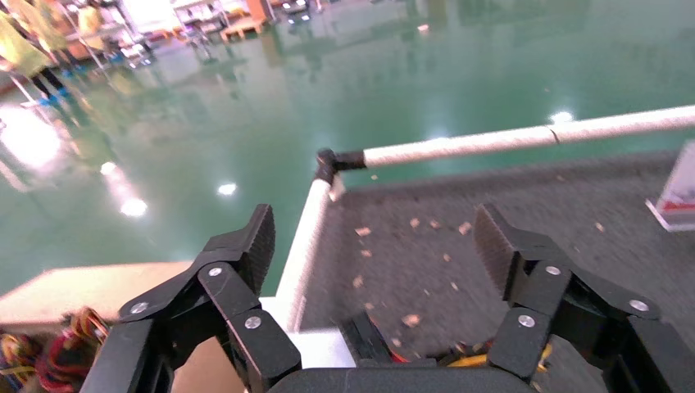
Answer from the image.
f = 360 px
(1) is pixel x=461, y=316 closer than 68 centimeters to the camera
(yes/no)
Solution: yes
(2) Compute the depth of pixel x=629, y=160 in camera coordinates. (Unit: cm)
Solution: Maybe 52.4 centimeters.
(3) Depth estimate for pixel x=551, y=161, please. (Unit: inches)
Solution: About 21.9 inches from the camera.
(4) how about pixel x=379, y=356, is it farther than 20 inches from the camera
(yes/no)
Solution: no
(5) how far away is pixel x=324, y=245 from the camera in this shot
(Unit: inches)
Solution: Approximately 20.6 inches.
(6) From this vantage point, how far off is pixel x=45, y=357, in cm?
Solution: Pixel x=45, y=357 sits about 40.5 centimeters away.
